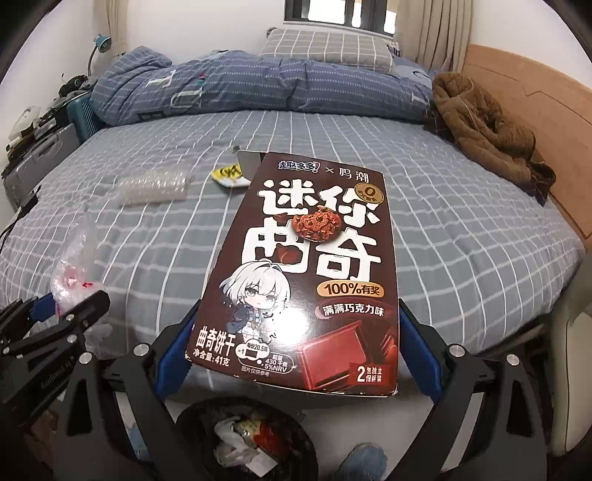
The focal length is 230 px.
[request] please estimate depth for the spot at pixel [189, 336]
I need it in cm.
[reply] 8.3 cm.
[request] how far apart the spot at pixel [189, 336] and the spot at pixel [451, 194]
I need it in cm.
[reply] 48.4 cm.
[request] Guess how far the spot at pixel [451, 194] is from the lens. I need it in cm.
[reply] 38.5 cm.
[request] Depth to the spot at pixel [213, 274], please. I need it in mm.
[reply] 101 mm.
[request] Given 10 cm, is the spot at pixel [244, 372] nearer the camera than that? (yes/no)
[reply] Yes.
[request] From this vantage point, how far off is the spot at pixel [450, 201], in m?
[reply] 0.365 m.
